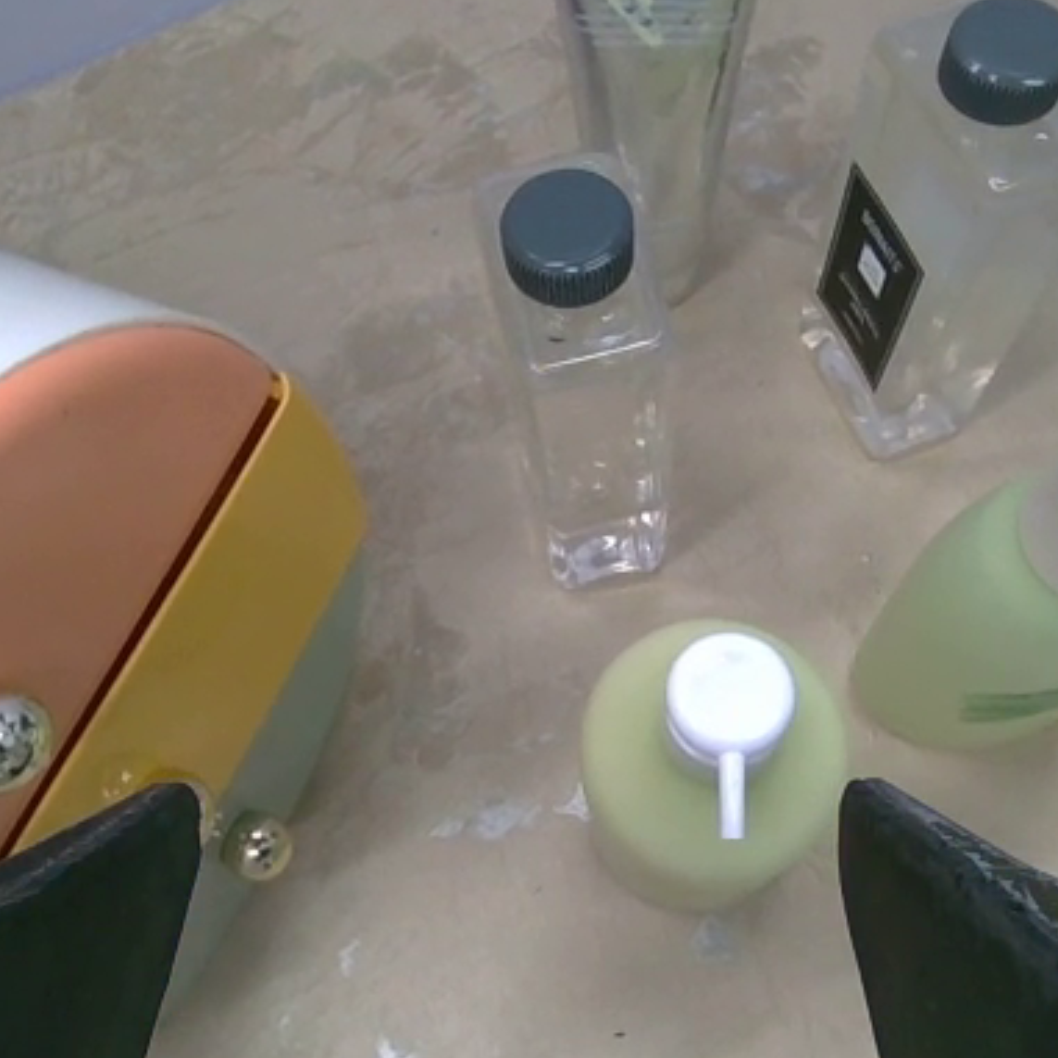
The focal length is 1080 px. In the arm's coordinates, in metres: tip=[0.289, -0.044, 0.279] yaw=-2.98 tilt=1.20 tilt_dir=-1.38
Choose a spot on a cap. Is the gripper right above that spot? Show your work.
Cap: pixel (1009, 59)
Where the gripper would land: (593, 955)
Error right in the image ≈ 0.123 m
Error up in the image ≈ 0.220 m
Image right, in the arm's axes = (cos(yaw), sin(yaw)) = (cos(-2.98), sin(-2.98)) = (-0.987, -0.161)
Image up, in the arm's axes = (-sin(yaw), cos(yaw)) = (0.161, -0.987)
Move = error right × image right + error up × image up = 0.123 × (-0.987, -0.161) + 0.220 × (0.161, -0.987) = (-0.086, -0.237) m
Target = tip + move = (0.289, -0.044) + (-0.086, -0.237) = (0.203, -0.281) m
Length of the move = √((-0.086)² + (-0.237)²) = 0.252 m
Lined up (within 0.02 m)? 0.252 ≥ 0.02, so no
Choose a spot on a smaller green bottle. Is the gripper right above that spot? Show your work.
Smaller green bottle: pixel (712, 742)
Where the gripper would land: (593, 955)
Error right in the image ≈ 0.035 m
Error up in the image ≈ 0.035 m
Image right, in the arm's axes = (cos(yaw), sin(yaw)) = (cos(-2.98), sin(-2.98)) = (-0.987, -0.161)
Image up, in the arm's axes = (-sin(yaw), cos(yaw)) = (0.161, -0.987)
Move = error right × image right + error up × image up = 0.035 × (-0.987, -0.161) + 0.035 × (0.161, -0.987) = (-0.029, -0.040) m
Target = tip + move = (0.289, -0.044) + (-0.029, -0.040) = (0.260, -0.084) m
Length of the move = √((-0.029)² + (-0.040)²) = 0.049 m
Lined up (within 0.02 m)? 0.049 ≥ 0.02, so no
